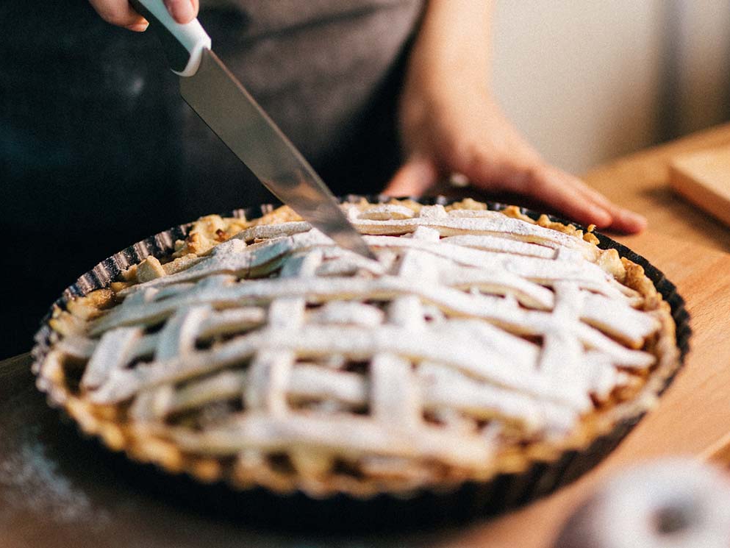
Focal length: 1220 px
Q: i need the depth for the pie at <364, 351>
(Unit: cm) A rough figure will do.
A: 51 cm
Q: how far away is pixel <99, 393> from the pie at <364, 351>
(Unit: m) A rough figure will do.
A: 0.12 m
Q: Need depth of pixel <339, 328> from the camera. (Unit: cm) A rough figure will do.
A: 52 cm
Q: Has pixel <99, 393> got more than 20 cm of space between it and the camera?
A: yes
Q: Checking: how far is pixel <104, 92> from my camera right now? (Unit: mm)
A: 746 mm
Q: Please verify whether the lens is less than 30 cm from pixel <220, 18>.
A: no
